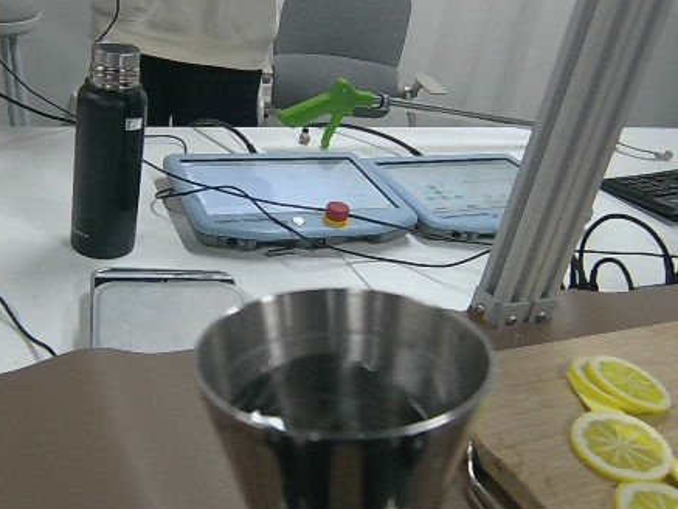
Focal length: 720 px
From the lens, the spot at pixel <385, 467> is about 150 mm away.
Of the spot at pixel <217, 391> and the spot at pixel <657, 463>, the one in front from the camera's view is the spot at pixel <217, 391>.
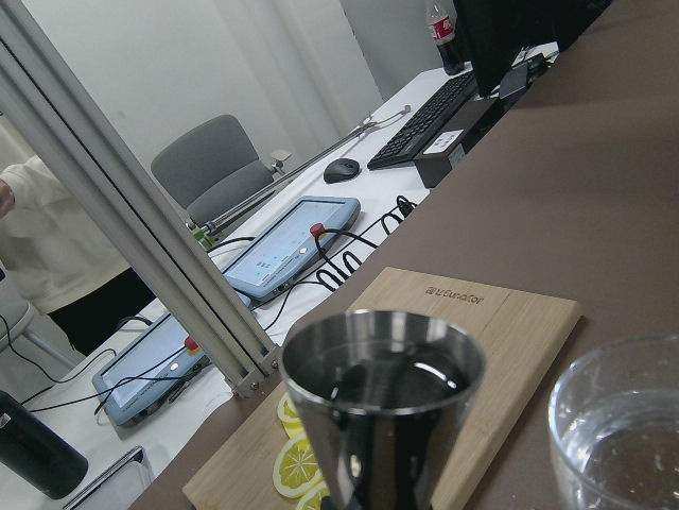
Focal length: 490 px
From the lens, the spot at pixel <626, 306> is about 421 mm away.
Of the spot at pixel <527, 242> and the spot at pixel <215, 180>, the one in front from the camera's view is the spot at pixel <527, 242>.
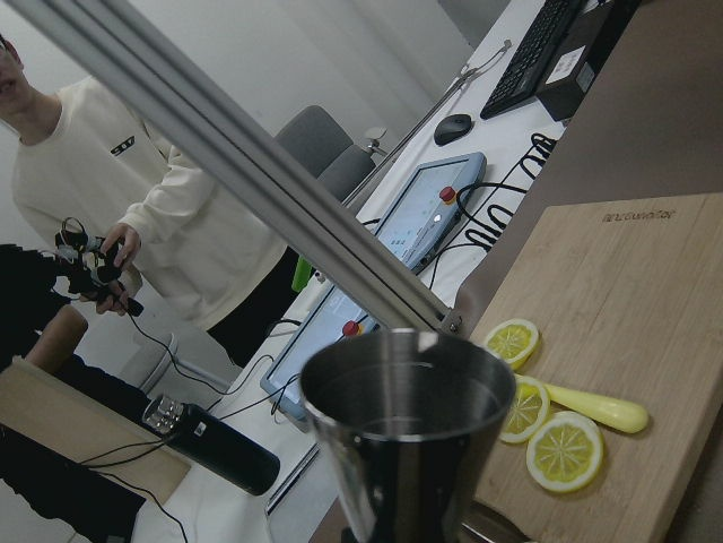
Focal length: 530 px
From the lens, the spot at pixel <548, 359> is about 462 mm away.
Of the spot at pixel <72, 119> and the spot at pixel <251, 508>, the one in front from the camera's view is the spot at pixel <251, 508>.
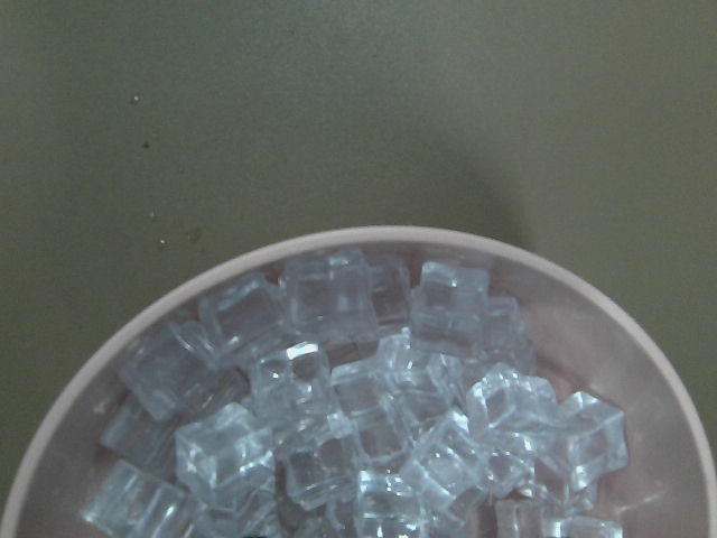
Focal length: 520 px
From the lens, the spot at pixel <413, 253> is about 154 mm away.
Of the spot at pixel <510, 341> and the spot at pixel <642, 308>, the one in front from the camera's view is the spot at pixel <510, 341>.
